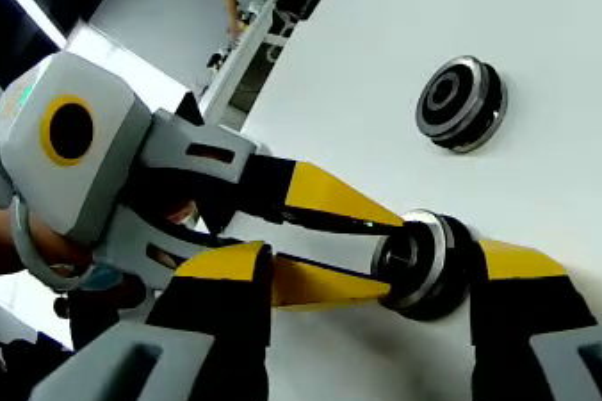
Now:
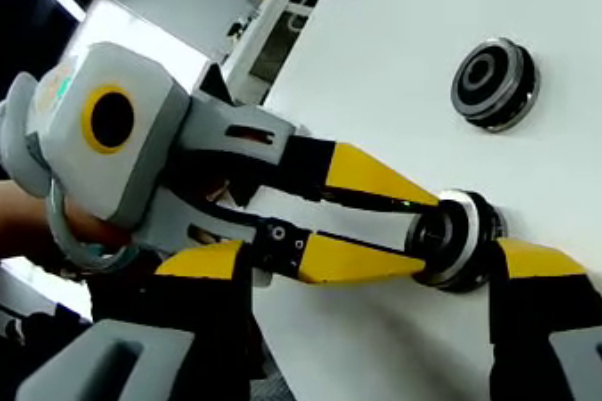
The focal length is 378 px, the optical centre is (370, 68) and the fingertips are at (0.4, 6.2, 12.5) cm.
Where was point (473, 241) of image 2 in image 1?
[439, 263]
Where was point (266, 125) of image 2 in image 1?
[227, 144]
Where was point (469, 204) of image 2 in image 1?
[435, 224]
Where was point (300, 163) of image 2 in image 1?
[259, 182]
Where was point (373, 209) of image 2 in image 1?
[336, 231]
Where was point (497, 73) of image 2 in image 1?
[462, 92]
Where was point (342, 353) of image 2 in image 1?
[312, 383]
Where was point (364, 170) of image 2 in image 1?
[325, 189]
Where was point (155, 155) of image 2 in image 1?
[116, 171]
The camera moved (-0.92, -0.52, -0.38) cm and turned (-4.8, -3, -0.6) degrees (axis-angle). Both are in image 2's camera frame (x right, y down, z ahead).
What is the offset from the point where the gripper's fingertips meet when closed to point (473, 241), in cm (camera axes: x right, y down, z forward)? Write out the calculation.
Match in image 1: (439, 263)
Lens distortion: too large to triangulate
Depth ~ 12.2 cm
Right of the camera ~ 3.7 cm
Down from the camera ~ 6.2 cm
From the fingertips = (right, down, depth) - fingertips = (3.7, 6.2, 12.2) - (0.4, 6.2, 12.5) = (3.3, 0.0, -0.3) cm
Would closing now pinch that exact spot? maybe
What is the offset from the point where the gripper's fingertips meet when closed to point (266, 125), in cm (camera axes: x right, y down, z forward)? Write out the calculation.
Match in image 1: (227, 144)
Lens distortion: too large to triangulate
Depth ~ 16.4 cm
Right of the camera ~ -4.7 cm
Down from the camera ~ 2.6 cm
From the fingertips = (right, down, depth) - fingertips = (-4.7, 2.6, 16.4) - (0.4, 6.2, 12.5) = (-5.1, -3.6, 3.9) cm
Would closing now pinch that exact spot? no
